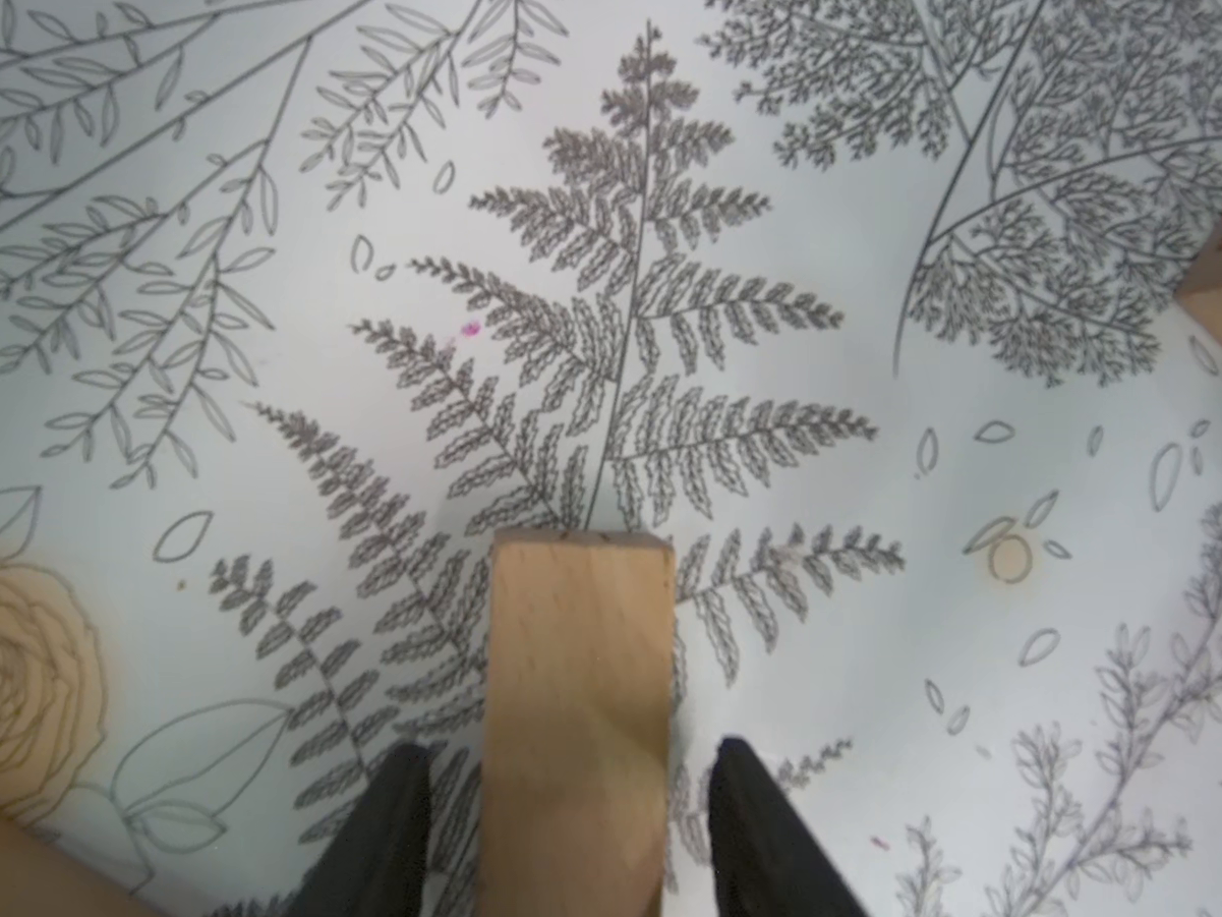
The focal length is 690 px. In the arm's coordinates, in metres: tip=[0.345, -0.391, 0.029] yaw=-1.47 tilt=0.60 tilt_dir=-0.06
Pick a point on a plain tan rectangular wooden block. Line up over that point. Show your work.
Plain tan rectangular wooden block: pixel (580, 594)
Spot straight below the gripper: (559, 772)
Error right in the image ≈ 0.001 m
Error up in the image ≈ 0.024 m
Image right, in the arm's axes = (cos(yaw), sin(yaw)) = (cos(-1.47), sin(-1.47)) = (0.101, -0.995)
Image up, in the arm's axes = (-sin(yaw), cos(yaw)) = (0.995, 0.101)
Move = error right × image right + error up × image up = 0.001 × (0.101, -0.995) + 0.024 × (0.995, 0.101) = (0.024, 0.001) m
New position = tip + move = (0.345, -0.391) + (0.024, 0.001) = (0.369, -0.390) m
Distance to move = √(0.024² + 0.001²) = 0.024 m
Lined up before the move (within 0.02 m)? 0.024 ≥ 0.02, so no
